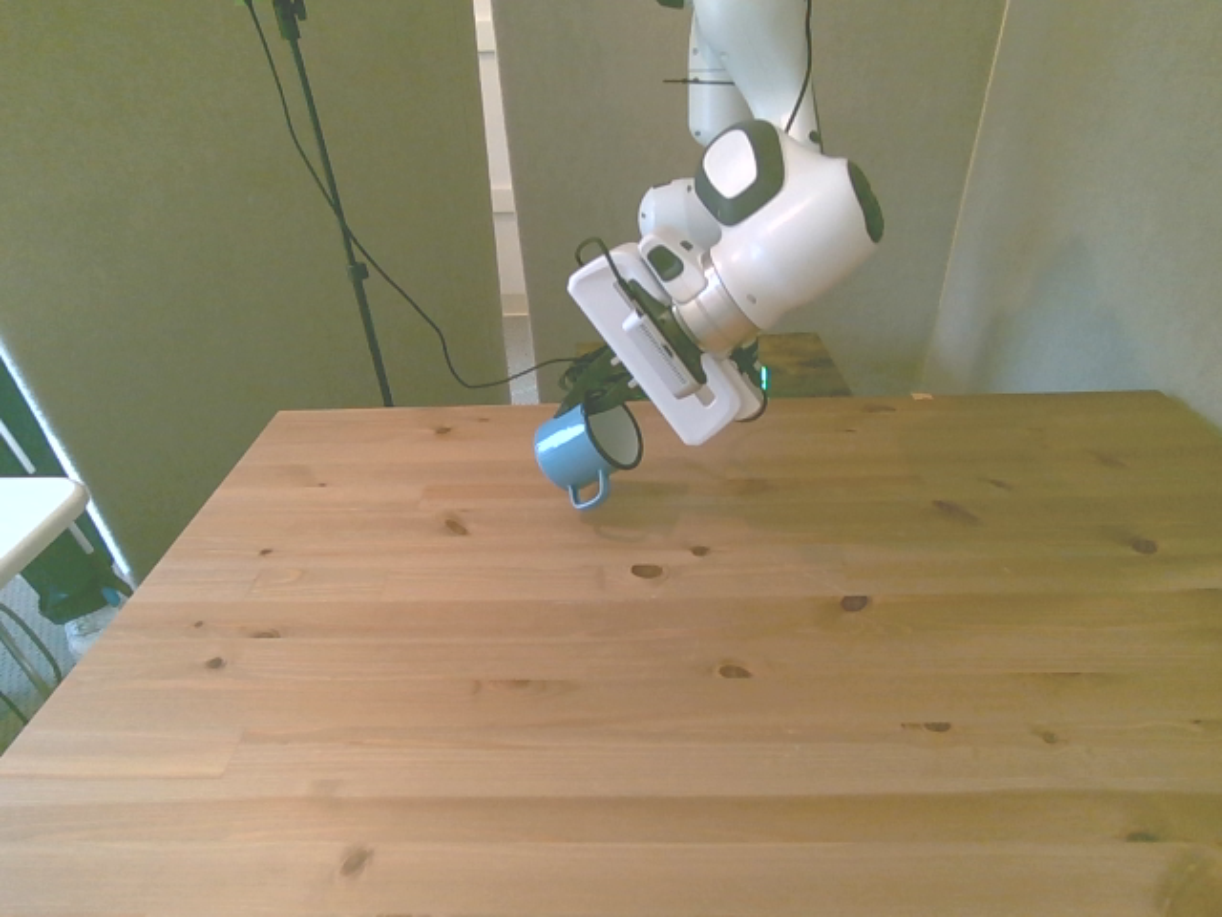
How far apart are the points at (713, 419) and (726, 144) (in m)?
0.237
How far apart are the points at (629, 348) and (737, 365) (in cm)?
10.0
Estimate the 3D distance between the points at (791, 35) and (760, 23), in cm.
3.4
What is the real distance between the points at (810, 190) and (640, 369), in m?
0.209
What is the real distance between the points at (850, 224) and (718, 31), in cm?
29.5
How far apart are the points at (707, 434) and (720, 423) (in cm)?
1.7
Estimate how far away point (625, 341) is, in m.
0.683
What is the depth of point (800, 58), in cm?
74.1
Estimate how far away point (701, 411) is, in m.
0.694
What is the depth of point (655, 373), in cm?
68.9
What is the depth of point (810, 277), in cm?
60.2
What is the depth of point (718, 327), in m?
0.632
